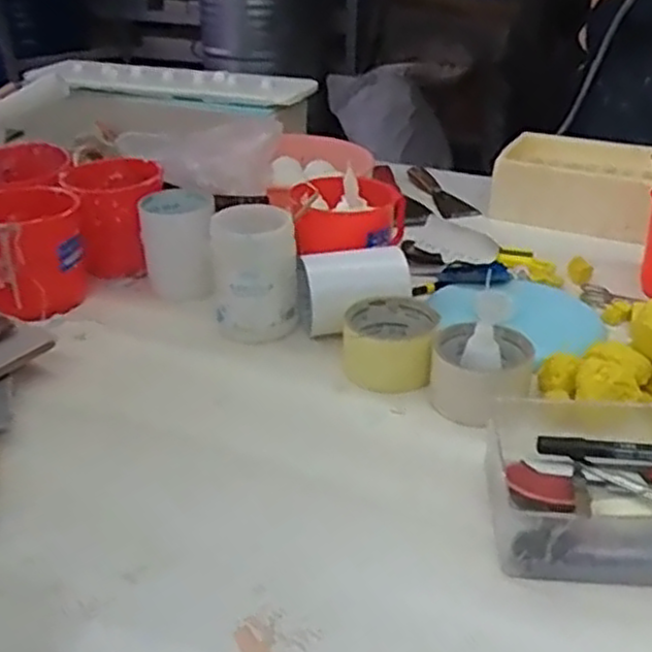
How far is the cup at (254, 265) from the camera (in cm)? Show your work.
Endpoints: (249, 204), (259, 343)
Real span ≈ 14.0 cm
Span in pixels = √((259 - 249)² + (343 - 204)²) = 139 px
Focal length ≈ 780 px
Depth = focal length · real span / span in pixels = 780 · 14.0 / 139 = 78.6 cm
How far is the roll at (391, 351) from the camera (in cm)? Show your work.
Endpoints: (343, 329), (438, 329)
Real span ≈ 9.0 cm
Span in pixels = 438 - 343 = 95 px
Depth = focal length · real span / span in pixels = 780 · 9.0 / 95 = 73.9 cm
